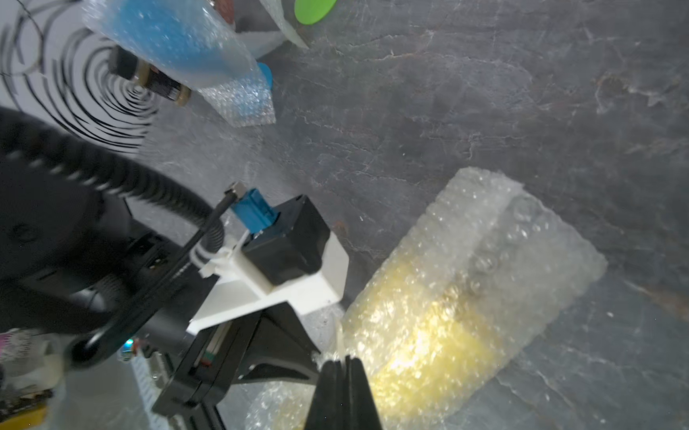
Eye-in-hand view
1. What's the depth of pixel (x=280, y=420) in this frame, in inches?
7.6in
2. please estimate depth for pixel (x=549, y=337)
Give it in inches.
7.4in
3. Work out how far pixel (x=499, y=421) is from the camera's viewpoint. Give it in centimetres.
19.3cm
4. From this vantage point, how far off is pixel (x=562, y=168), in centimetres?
19.9cm
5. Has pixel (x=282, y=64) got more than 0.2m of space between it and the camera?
yes
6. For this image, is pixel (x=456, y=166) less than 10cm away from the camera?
no
